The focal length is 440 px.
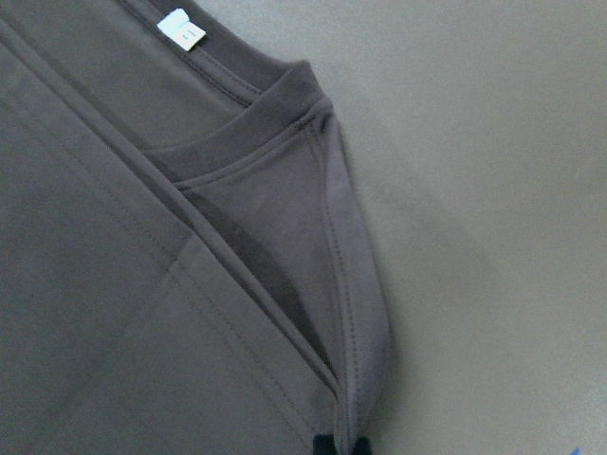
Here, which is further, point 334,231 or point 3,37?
point 3,37

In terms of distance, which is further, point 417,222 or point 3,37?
point 3,37

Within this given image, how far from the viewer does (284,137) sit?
192 millimetres

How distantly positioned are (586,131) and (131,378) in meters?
0.22

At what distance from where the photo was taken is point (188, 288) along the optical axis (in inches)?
7.61

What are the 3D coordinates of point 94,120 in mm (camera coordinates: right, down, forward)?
(-96, -48, 200)

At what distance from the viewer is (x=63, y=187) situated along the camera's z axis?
201mm

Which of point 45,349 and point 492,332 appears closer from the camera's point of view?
point 492,332

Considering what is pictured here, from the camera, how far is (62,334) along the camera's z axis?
20.1 centimetres

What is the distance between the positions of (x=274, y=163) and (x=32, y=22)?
0.441 feet

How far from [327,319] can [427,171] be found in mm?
76

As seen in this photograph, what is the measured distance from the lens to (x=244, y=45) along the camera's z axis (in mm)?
193

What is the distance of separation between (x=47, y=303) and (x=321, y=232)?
0.433 feet

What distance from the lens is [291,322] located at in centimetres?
18.7

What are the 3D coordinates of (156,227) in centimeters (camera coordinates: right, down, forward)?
(-6.6, 0.1, 19.6)

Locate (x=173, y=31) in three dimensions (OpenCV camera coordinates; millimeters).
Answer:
(-60, -88, 198)

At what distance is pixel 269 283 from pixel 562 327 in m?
0.12

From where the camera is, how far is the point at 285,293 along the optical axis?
7.43 inches

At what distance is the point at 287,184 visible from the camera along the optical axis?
0.19 m

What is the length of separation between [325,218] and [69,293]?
0.12 m

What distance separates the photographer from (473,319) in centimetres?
18.0
